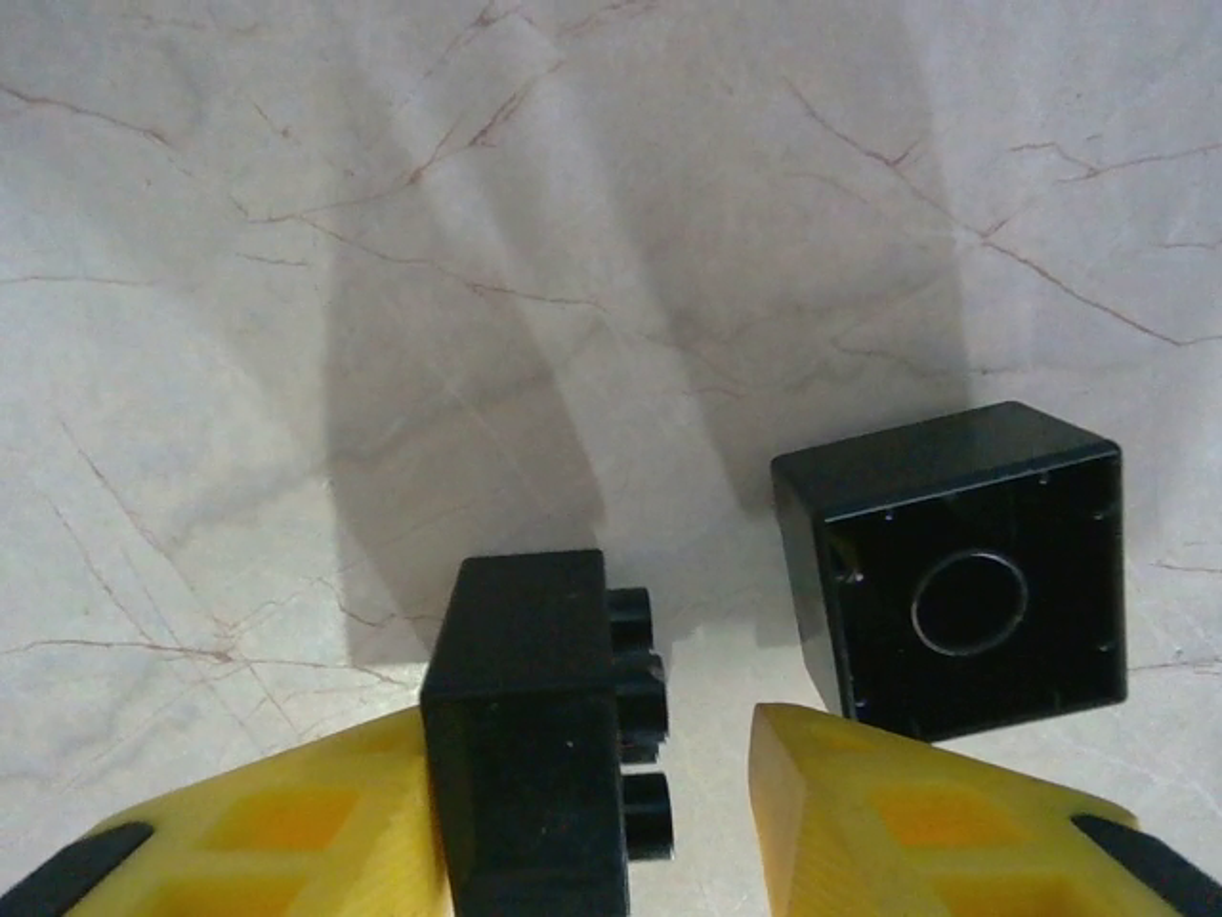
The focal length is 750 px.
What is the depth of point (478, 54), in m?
0.083
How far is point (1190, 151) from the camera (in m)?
0.088
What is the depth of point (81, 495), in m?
0.097
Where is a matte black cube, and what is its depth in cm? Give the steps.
Position in the image: (957, 543)
Edge pixels: (935, 419), (996, 724)
Apparent span = √((996 - 935)² + (724 - 419)²) = 311 px
Real span ≈ 3.5 cm
Distance from the camera = focal length × real span / apparent span = 750 × 3.5 / 311 = 8.4 cm
